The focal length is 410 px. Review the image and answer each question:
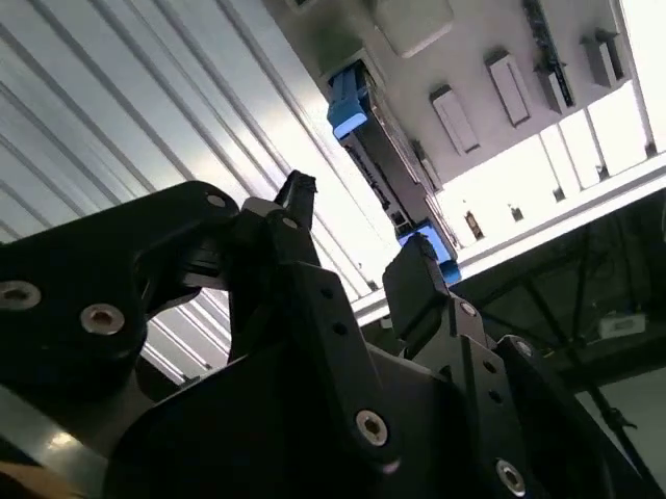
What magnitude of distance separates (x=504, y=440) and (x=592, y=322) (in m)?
1.76

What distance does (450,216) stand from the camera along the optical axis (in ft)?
1.30

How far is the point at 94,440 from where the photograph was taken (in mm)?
56

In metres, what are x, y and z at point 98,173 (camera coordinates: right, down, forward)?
(-0.218, -0.070, 0.383)

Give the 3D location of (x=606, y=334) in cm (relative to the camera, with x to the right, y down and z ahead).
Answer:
(104.6, 33.0, 155.4)

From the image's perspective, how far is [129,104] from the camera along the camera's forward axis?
349mm

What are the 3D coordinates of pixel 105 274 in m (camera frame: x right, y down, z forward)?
(-0.039, 0.005, 0.070)

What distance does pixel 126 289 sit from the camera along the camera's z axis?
0.07 meters

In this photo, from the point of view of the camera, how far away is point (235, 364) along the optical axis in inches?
2.87

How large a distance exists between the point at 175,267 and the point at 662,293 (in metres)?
1.83

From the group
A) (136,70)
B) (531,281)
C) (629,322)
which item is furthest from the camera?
(629,322)

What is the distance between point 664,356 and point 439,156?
1853 mm

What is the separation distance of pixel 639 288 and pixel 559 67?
1511mm

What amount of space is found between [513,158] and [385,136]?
0.701 feet

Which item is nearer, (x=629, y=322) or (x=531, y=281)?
(x=531, y=281)

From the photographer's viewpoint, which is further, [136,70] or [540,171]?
[540,171]

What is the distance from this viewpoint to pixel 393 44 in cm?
18.8

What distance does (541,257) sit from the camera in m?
1.37

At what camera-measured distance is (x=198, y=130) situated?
35.9 cm

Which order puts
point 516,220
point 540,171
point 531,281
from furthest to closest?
point 531,281 → point 516,220 → point 540,171

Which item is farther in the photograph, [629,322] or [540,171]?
[629,322]

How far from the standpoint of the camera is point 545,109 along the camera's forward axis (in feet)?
1.08

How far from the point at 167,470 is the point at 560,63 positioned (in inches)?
13.33
